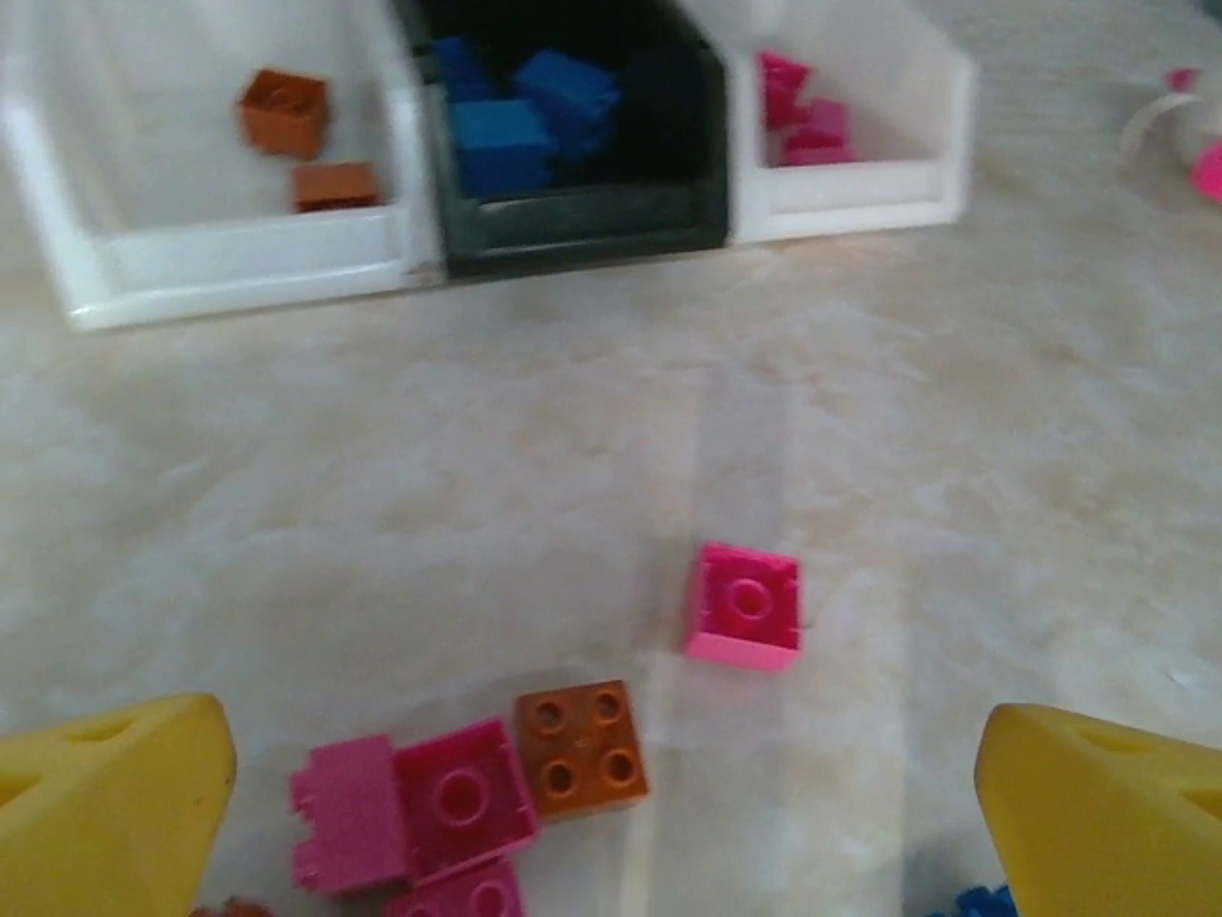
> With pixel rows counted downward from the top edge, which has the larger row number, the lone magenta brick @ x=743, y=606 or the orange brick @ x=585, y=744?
the orange brick
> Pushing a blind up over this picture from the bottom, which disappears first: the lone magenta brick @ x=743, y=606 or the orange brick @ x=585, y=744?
the orange brick
